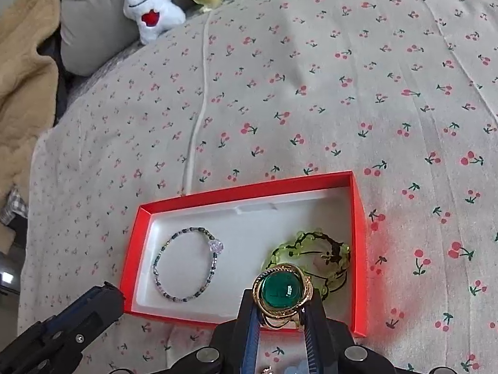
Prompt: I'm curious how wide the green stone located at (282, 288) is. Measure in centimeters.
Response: 1.6 cm, roughly.

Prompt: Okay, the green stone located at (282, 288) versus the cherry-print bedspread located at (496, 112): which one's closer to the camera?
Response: The green stone sits closer.

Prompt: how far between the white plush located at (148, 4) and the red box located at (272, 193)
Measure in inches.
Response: I get 22.1 in.

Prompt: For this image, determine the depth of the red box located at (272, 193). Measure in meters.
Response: The camera is 0.196 m from the red box located at (272, 193).

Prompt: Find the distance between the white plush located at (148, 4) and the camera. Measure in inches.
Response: I'd estimate 16.8 in.

